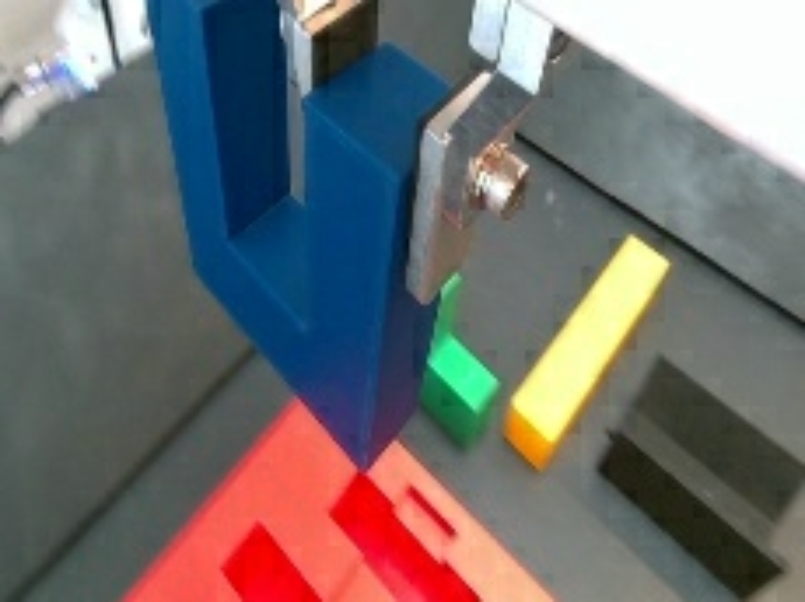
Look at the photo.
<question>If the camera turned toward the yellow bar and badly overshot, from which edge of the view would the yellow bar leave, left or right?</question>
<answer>left</answer>
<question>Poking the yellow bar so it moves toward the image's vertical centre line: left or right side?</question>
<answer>right</answer>
